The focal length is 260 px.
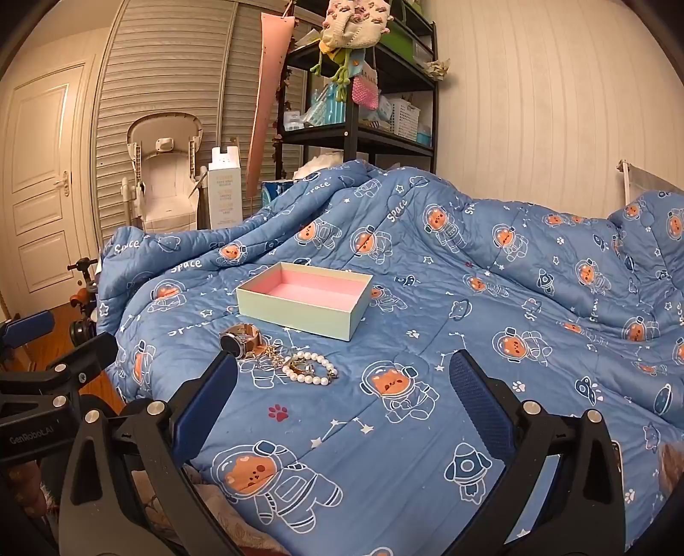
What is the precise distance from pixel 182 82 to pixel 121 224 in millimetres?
957

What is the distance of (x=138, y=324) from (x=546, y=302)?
0.848 m

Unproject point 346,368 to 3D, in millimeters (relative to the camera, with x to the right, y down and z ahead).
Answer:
(6, 118, 322)

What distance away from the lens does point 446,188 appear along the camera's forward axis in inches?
26.26

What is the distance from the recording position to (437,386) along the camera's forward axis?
0.295 meters

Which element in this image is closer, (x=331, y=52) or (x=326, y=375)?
(x=326, y=375)

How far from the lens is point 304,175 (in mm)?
1003

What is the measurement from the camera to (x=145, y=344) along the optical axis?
313 millimetres

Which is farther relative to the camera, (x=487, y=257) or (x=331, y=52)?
(x=331, y=52)

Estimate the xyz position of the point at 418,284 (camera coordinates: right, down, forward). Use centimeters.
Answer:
(17.2, 1.9, 56.7)

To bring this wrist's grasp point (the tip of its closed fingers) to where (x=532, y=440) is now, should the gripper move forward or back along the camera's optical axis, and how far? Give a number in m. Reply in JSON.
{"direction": "back", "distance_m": 0.083}

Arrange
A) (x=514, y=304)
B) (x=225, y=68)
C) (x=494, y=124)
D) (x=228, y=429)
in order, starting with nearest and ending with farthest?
(x=228, y=429) < (x=514, y=304) < (x=494, y=124) < (x=225, y=68)

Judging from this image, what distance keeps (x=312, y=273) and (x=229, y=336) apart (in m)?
0.237

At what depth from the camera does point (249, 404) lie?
24.3 centimetres

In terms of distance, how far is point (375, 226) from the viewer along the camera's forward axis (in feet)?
2.073

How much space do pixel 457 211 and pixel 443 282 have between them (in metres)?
0.215

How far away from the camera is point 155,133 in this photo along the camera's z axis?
105.3 cm

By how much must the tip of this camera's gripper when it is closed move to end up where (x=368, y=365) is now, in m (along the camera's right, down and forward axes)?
(0.035, 0.081, 0.200)

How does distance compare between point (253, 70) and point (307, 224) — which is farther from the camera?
point (253, 70)

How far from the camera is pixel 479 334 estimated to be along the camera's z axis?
38.8 centimetres

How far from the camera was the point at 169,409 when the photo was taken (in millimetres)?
61

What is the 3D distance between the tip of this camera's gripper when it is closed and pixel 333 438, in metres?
0.150

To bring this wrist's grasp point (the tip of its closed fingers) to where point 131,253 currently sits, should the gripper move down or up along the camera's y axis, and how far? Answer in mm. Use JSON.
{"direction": "up", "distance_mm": 83}

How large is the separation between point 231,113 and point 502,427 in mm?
1973

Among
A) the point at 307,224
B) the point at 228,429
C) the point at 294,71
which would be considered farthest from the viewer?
the point at 294,71

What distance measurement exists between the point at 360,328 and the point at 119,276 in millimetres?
493

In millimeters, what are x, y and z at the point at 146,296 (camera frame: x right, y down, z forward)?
(-381, 40, 413)
